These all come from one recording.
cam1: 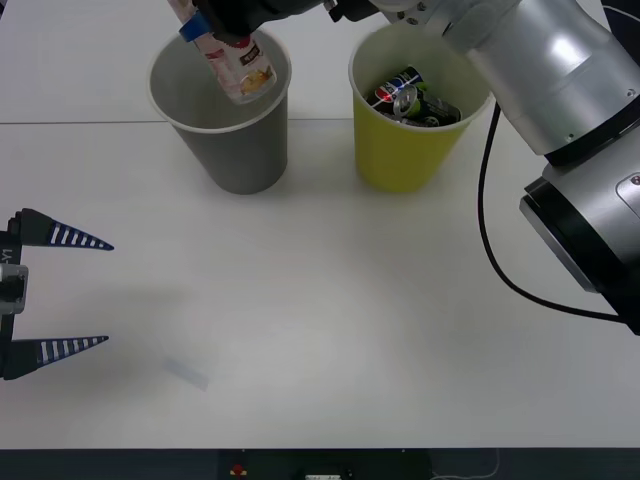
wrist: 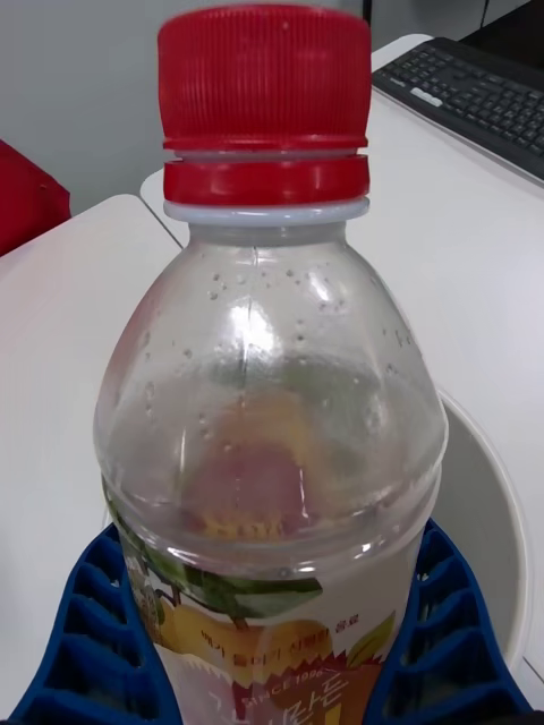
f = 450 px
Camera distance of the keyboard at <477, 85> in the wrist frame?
68.5 cm
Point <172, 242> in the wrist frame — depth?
63.3 cm
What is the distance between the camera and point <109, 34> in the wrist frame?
117.5 cm
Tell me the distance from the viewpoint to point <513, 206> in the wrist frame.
58.2 cm
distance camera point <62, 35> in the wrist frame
112.3 cm
